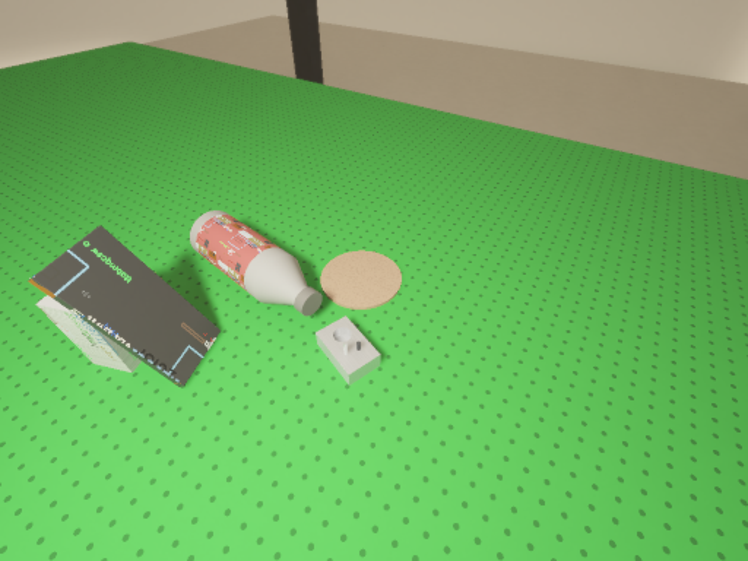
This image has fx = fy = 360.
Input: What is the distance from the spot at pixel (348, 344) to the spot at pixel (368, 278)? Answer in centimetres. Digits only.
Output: 11.7
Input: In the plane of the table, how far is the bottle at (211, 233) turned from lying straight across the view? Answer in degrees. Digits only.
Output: 41
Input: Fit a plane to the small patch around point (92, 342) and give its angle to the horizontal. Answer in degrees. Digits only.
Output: 90
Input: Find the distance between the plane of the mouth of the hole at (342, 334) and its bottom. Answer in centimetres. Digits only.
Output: 1.4
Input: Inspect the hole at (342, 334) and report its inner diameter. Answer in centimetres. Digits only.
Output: 1.9
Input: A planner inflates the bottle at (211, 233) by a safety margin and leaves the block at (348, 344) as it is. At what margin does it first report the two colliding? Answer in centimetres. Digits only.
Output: 2.4
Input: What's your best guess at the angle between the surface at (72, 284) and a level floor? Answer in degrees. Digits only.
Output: 59
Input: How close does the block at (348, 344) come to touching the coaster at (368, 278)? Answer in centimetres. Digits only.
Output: 2.8
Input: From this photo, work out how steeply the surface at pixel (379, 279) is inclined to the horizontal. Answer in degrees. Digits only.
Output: 0
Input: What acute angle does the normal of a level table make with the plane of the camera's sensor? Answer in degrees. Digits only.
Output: 45
